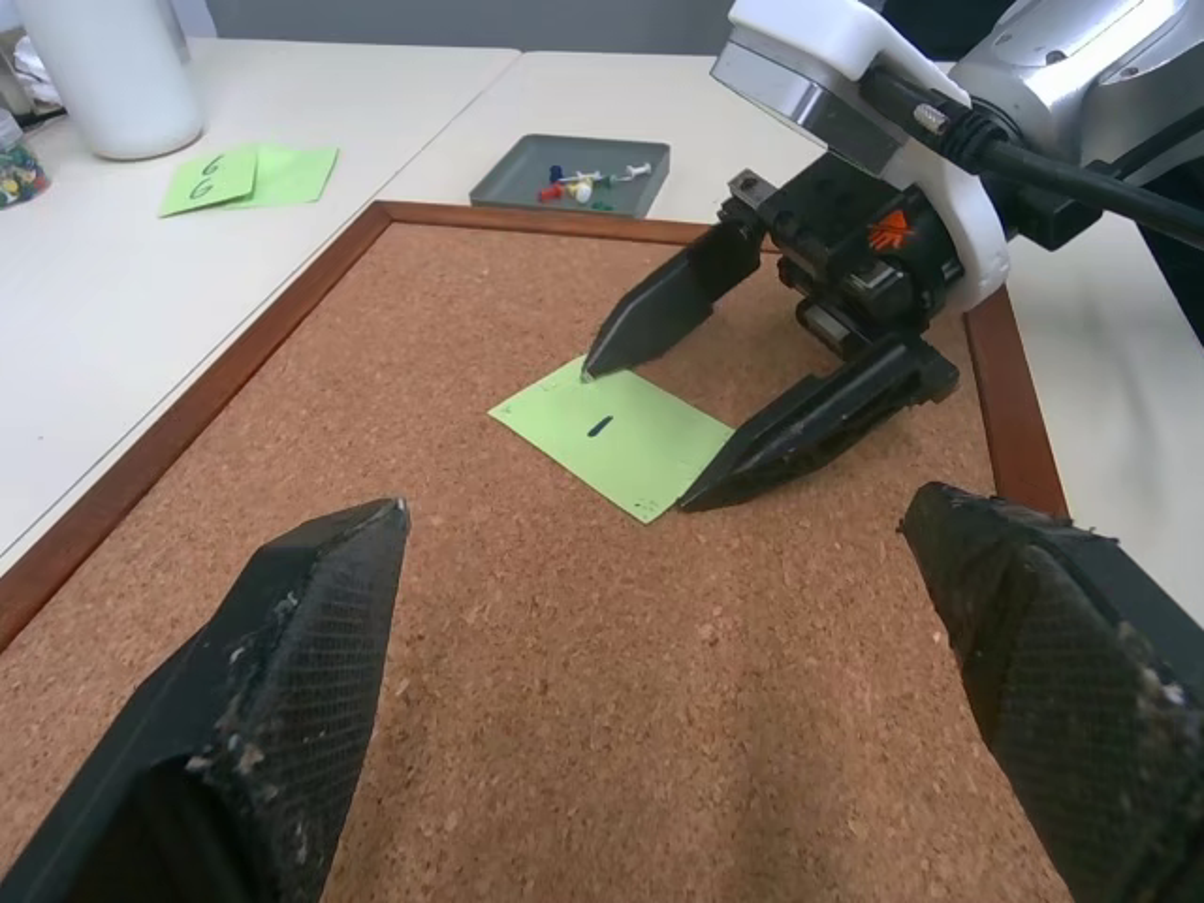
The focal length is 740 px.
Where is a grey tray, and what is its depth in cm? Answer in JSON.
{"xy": [516, 183], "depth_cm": 40.7}
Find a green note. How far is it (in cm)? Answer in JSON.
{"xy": [633, 441], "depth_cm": 24.1}
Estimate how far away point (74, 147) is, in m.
0.497
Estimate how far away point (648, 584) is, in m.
0.201
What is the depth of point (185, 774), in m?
0.056
